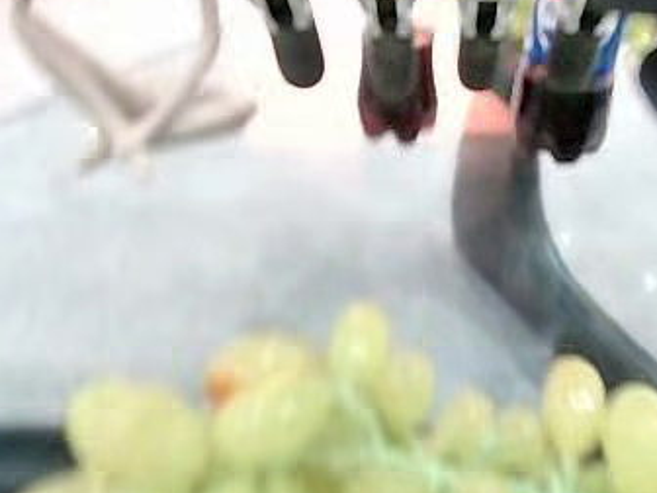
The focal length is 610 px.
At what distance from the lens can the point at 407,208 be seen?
359 mm

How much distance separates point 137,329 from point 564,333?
8.35 inches

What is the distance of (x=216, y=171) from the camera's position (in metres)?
0.401

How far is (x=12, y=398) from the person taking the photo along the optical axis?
295 mm

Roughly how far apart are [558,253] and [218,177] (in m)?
0.215

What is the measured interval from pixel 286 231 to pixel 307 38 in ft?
0.672

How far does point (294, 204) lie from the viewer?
372 mm

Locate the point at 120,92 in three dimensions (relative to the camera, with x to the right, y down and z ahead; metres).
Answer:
(-0.130, -0.099, 0.417)

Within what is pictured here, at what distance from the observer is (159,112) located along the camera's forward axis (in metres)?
0.418

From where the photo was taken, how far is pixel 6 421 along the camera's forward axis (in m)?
0.285

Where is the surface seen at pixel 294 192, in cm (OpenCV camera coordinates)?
(-2.0, -3.3, 38.0)

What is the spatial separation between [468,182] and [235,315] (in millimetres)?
163

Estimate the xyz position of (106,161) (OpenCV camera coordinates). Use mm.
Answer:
(-139, -55, 420)

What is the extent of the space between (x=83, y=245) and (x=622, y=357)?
0.963 ft

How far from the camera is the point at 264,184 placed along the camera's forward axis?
38.9 centimetres

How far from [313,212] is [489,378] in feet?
0.486

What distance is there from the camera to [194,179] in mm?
399

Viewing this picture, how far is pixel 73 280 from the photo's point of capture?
1.139 feet
